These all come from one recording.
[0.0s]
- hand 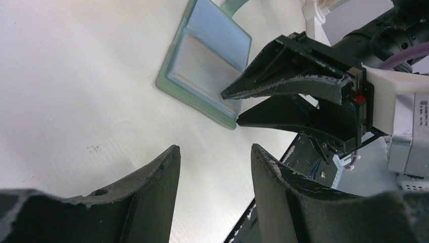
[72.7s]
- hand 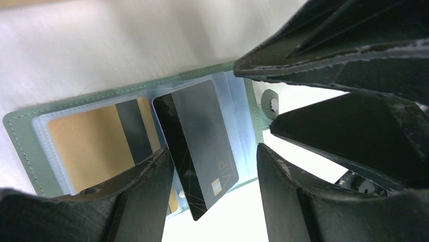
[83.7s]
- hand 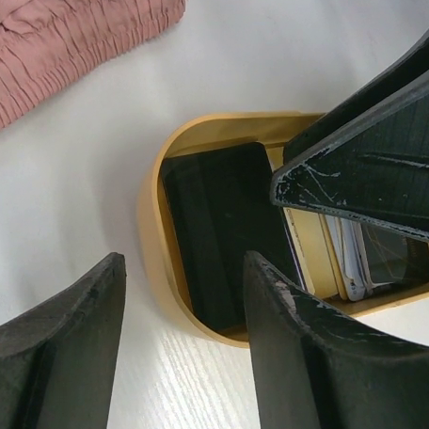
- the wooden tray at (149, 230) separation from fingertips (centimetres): 3.0
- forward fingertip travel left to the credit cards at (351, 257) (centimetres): 3.7
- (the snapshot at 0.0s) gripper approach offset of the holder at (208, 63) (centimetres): 12.9
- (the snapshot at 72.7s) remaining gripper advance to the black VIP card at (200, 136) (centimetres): 0.5
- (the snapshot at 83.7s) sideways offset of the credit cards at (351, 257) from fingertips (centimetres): right 8.8
